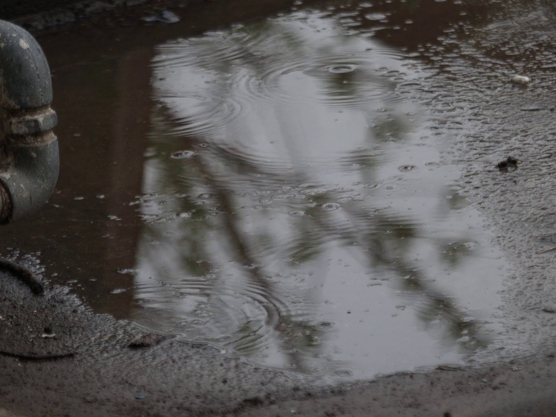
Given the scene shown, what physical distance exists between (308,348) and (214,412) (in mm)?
388

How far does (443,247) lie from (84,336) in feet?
4.26

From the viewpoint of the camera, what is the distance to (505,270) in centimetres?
271

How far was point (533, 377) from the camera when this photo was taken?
2.20 meters

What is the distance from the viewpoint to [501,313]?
2.50 m

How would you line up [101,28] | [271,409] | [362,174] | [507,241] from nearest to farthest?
[271,409], [507,241], [362,174], [101,28]

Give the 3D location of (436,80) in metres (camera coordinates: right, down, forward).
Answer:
(0.88, -0.71, 4.36)

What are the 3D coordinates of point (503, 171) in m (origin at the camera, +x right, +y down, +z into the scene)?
(0.96, -0.16, 3.36)

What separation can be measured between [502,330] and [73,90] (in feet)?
9.57

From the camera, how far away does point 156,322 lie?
8.47 feet

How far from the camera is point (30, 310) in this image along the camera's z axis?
2.65 metres

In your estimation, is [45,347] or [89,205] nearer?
[45,347]

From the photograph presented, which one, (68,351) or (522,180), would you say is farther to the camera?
(522,180)

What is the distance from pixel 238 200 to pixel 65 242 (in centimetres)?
72

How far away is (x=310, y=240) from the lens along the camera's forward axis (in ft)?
9.81

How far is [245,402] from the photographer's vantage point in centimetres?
219

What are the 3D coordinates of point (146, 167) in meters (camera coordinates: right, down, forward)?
(-0.60, -0.19, 3.61)

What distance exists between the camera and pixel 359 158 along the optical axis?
3.60 m

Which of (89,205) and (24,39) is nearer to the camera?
(24,39)

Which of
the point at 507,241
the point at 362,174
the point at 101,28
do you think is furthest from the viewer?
the point at 101,28

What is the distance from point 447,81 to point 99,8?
2.79 meters

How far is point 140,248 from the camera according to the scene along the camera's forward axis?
9.84 ft

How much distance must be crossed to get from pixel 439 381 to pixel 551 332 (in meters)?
0.41
